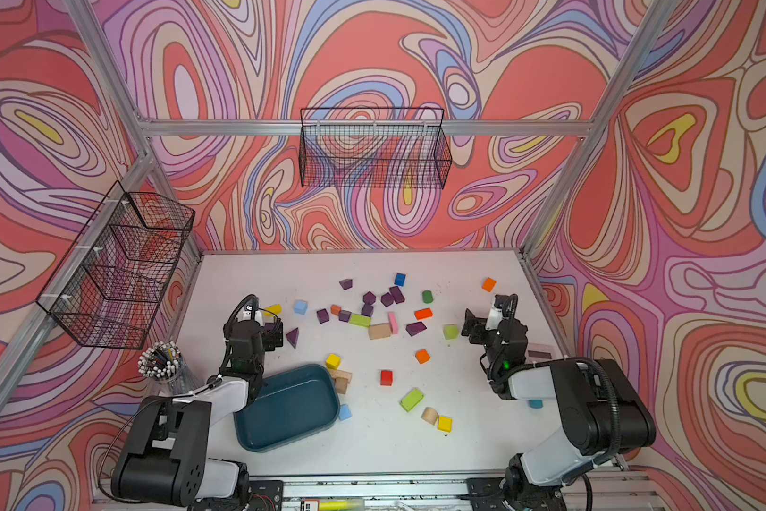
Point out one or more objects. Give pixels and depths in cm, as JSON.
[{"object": "yellow cube brick", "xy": [445, 424], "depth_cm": 85.0}, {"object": "round wood brick", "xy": [430, 414], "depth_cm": 86.1}, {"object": "purple flat brick", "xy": [413, 328], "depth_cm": 101.8}, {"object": "lime green long brick", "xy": [364, 321], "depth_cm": 104.4}, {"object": "natural wood block", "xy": [376, 331], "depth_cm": 101.6}, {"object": "purple cube brick", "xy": [398, 295], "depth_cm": 109.6}]
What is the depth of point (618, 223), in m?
0.841
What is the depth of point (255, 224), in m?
1.174
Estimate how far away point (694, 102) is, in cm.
66.1
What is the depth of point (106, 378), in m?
0.814
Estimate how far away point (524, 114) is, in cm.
91.0
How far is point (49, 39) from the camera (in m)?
0.660
